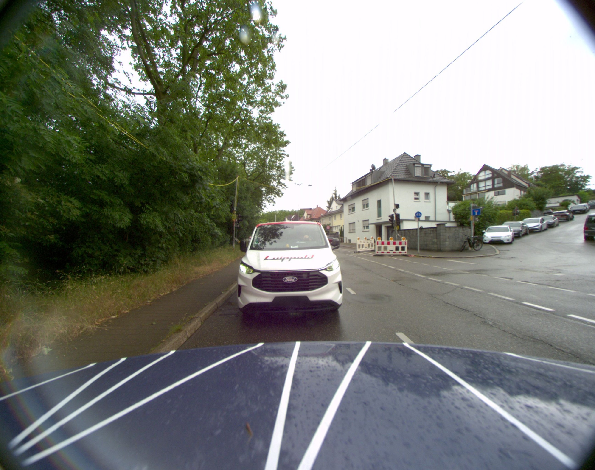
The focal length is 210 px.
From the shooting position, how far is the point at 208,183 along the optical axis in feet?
20.0

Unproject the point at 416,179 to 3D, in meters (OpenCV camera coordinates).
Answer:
(13.45, -6.63, 23.87)

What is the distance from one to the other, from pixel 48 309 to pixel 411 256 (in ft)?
51.5

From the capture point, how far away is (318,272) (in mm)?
3535

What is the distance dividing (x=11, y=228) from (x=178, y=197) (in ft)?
9.63

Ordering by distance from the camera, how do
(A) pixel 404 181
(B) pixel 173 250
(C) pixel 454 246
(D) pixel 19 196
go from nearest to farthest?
(D) pixel 19 196, (B) pixel 173 250, (C) pixel 454 246, (A) pixel 404 181

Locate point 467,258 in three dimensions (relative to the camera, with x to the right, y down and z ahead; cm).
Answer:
(961, 121, 1187)

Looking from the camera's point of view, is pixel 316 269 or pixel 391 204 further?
pixel 391 204

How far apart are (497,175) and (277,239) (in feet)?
218

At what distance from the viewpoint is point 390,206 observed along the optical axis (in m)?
23.8

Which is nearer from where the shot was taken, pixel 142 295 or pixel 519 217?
pixel 142 295

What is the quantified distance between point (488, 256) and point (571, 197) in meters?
77.5

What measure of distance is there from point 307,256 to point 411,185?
81.7 ft

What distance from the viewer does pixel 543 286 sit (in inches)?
237

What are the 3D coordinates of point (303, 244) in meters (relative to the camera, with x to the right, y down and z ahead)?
(0.11, 0.17, 4.79)

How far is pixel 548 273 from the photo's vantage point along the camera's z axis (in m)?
7.58

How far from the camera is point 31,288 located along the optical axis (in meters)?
4.94

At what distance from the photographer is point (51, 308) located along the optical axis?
12.5ft

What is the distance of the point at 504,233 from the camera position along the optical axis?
17281 mm

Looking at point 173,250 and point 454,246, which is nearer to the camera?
point 173,250

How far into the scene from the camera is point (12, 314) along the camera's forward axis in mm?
3644

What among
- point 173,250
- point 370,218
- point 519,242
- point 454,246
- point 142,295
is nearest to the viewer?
point 142,295

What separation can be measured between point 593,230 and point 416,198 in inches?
522
